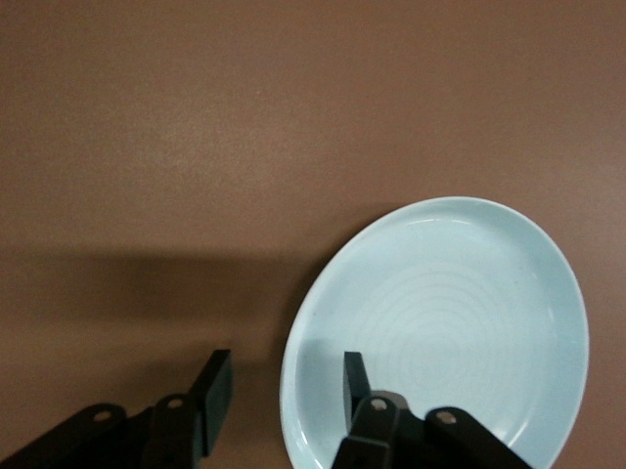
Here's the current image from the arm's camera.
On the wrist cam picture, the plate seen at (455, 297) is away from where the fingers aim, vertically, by 1.9 centimeters up.
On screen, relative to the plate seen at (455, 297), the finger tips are lower.
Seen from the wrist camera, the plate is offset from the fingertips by 9.0 centimeters right.
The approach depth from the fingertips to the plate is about 5.0 centimeters.
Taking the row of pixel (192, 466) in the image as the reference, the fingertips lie above it.
